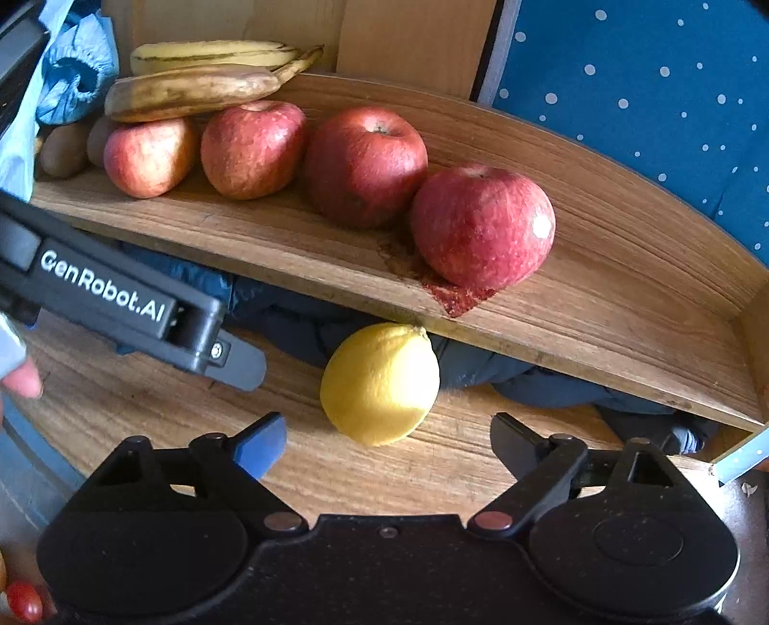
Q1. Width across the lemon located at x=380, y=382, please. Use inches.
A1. 2.3

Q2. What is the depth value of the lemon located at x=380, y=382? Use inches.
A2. 6.0

